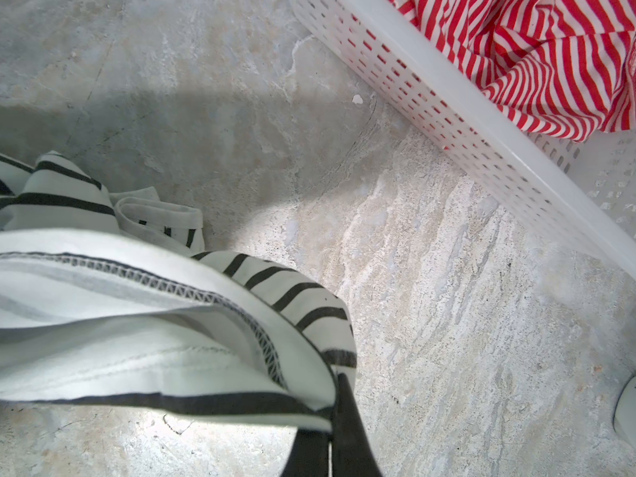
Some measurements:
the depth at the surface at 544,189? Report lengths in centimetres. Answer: 12.3 cm
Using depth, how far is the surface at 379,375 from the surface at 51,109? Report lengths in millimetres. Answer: 305 mm
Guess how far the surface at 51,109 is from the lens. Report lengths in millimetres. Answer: 192 mm
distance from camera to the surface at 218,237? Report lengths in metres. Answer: 0.207 m
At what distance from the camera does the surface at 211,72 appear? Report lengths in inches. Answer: 7.9 in
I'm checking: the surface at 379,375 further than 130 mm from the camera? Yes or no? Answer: yes
